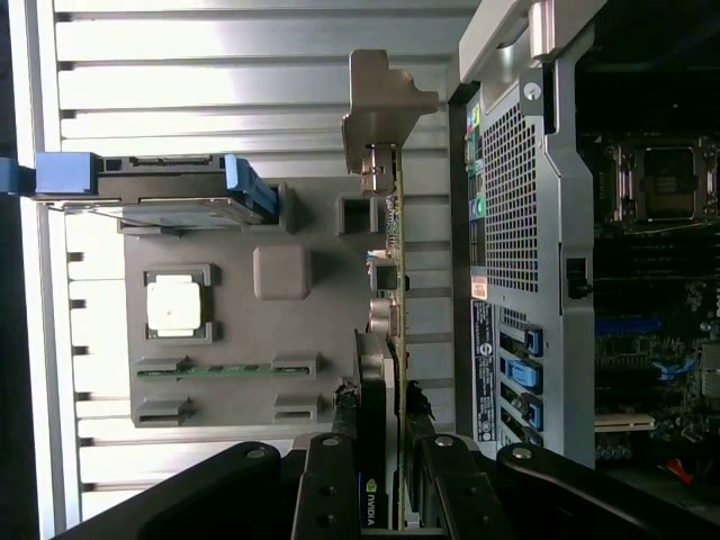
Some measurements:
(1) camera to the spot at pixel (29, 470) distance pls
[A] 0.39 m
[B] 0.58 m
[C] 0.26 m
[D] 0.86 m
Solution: A
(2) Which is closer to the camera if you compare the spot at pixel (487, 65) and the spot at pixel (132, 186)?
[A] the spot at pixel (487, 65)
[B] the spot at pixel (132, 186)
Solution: B
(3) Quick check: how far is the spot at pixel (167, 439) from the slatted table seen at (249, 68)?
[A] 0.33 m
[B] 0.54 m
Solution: A
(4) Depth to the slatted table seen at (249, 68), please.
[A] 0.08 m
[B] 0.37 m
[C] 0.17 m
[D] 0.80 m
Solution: B
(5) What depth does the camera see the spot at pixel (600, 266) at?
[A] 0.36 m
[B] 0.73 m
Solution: A
